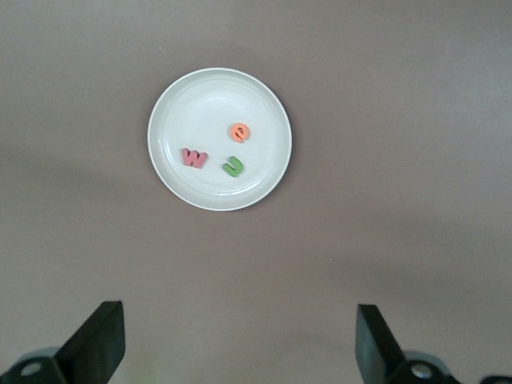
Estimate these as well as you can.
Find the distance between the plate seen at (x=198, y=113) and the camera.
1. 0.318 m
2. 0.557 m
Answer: 2
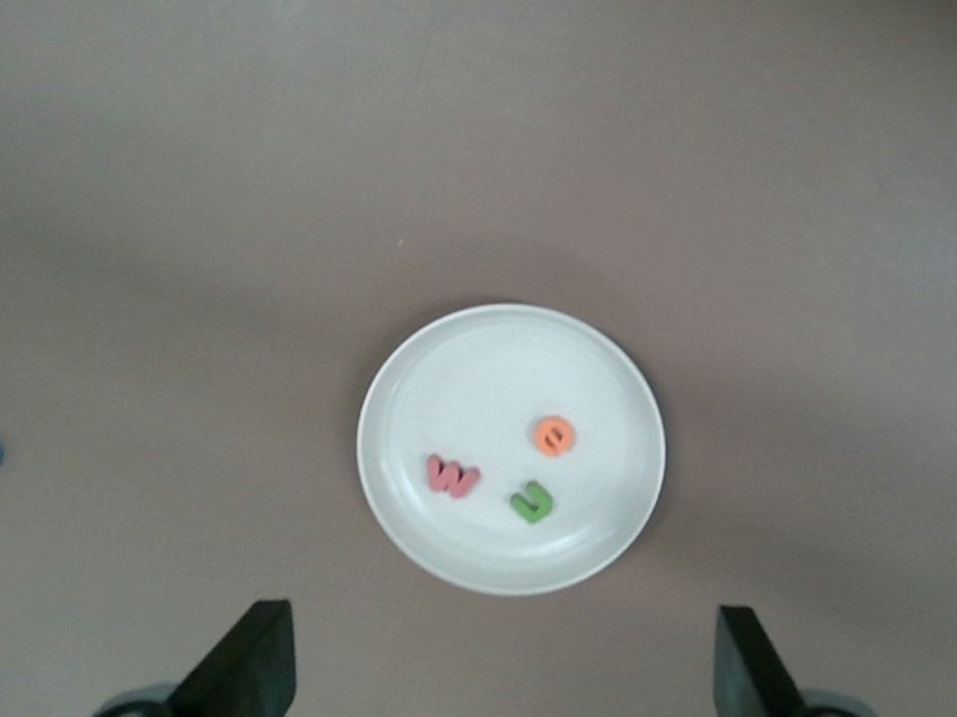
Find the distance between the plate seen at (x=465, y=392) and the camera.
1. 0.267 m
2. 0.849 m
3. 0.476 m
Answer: 3
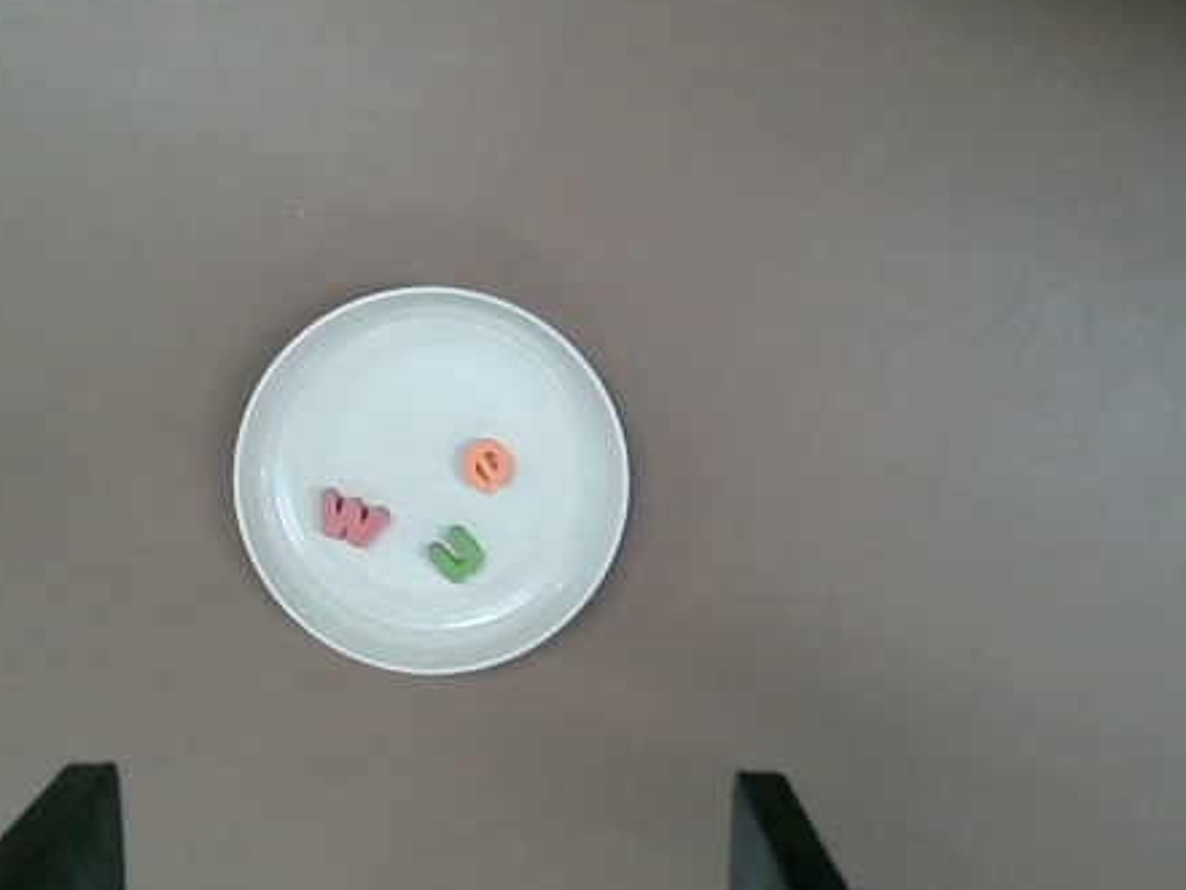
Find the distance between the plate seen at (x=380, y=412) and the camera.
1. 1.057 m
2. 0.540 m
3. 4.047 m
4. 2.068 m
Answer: 2
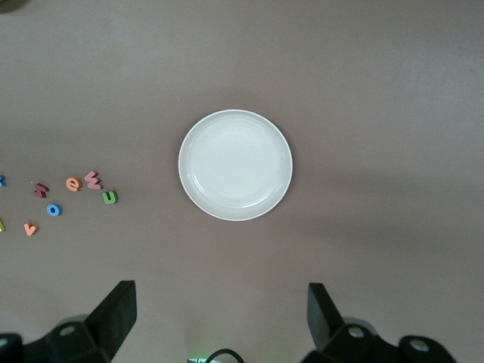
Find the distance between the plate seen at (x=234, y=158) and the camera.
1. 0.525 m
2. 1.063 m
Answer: 1
